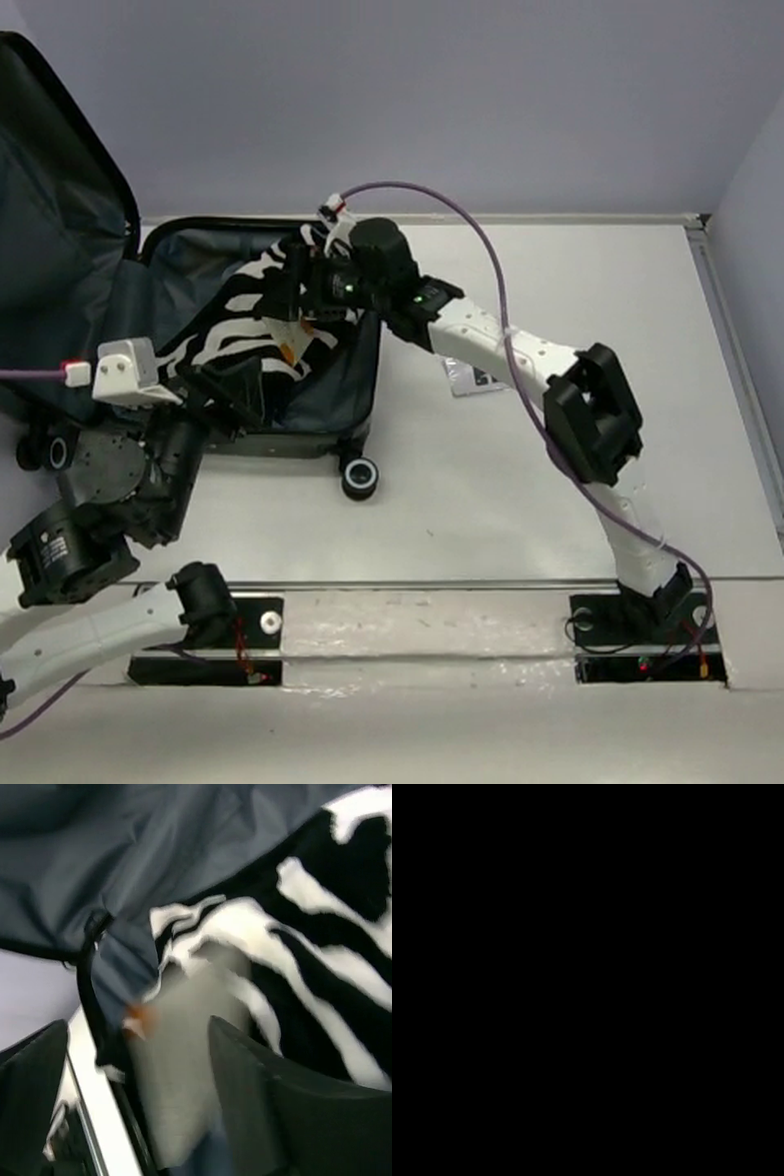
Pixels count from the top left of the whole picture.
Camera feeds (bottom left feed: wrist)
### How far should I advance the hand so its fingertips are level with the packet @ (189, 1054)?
4.7 cm

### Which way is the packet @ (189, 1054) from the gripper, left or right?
right

